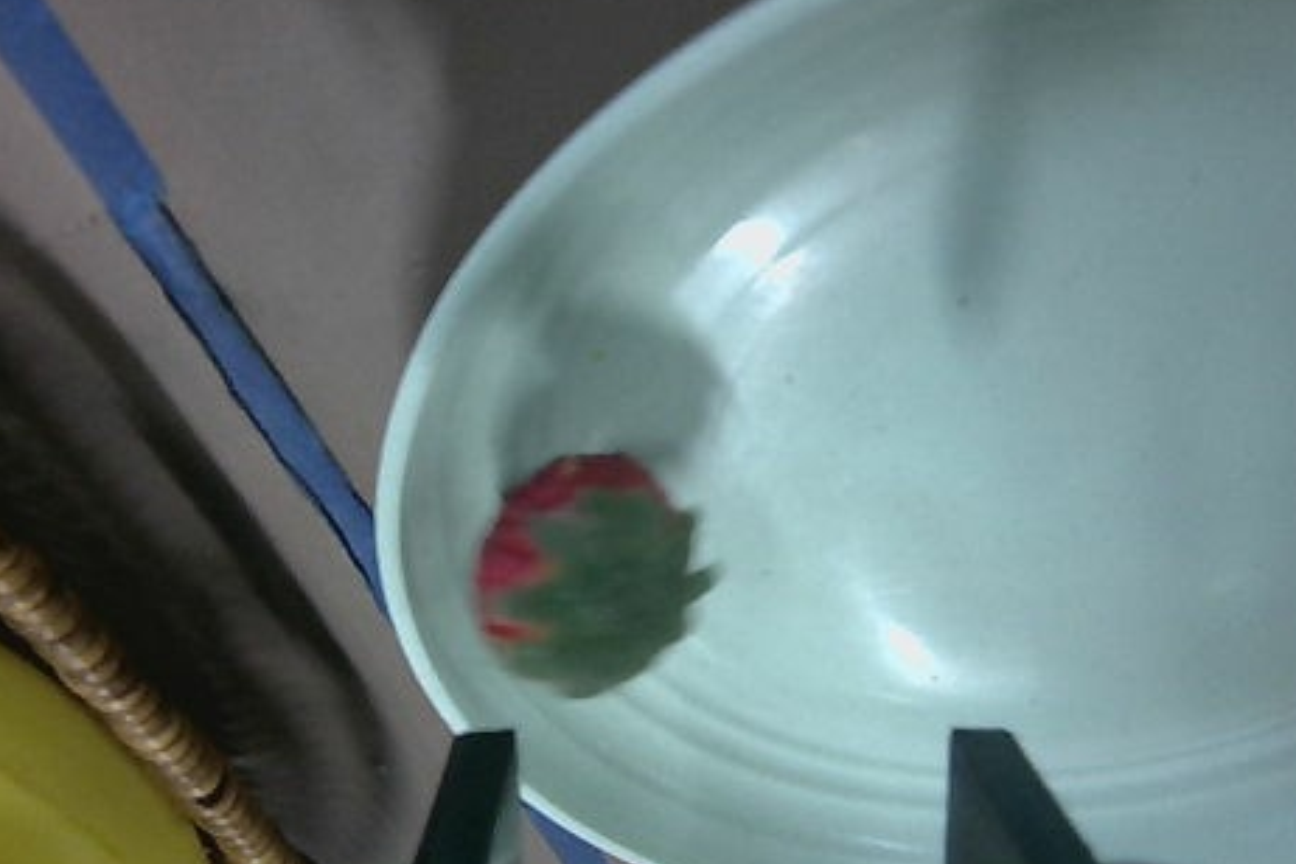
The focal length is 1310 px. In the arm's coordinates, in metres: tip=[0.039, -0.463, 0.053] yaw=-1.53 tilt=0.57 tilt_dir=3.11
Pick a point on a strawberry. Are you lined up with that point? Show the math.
Strawberry: pixel (584, 584)
Going straight down, the gripper lands at: (736, 505)
Offset right in the picture ≈ -0.022 m
Offset up in the picture ≈ -0.003 m
Picture right, in the arm's axes = (cos(yaw), sin(yaw)) = (cos(-1.53), sin(-1.53)) = (0.041, -0.999)
Picture up, in the arm's axes = (-sin(yaw), cos(yaw)) = (0.999, 0.041)
Move = offset right × picture right + offset up × picture up = -0.022 × (0.041, -0.999) + (-0.003) × (0.999, 0.041) = (-0.004, 0.022) m
Goal = tip + move = (0.039, -0.463) + (-0.004, 0.022) = (0.035, -0.441) m
Length of the move = √((-0.004)² + 0.022²) = 0.022 m
Lined up (within 0.02 m)? 0.022 ≥ 0.02, so no
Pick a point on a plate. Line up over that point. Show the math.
Plate: pixel (1042, 279)
Going straight down, the gripper lands at: (736, 505)
Offset right in the picture ≈ 0.037 m
Offset up in the picture ≈ 0.041 m
Picture right, in the arm's axes = (cos(yaw), sin(yaw)) = (cos(-1.53), sin(-1.53)) = (0.041, -0.999)
Picture up, in the arm's axes = (-sin(yaw), cos(yaw)) = (0.999, 0.041)
Move = offset right × picture right + offset up × picture up = 0.037 × (0.041, -0.999) + 0.041 × (0.999, 0.041) = (0.042, -0.035) m
Goal = tip + move = (0.039, -0.463) + (0.042, -0.035) = (0.081, -0.498) m
Length of the move = √(0.042² + (-0.035)²) = 0.055 m
Lined up before moving (within 0.02 m)? 0.055 ≥ 0.02, so no
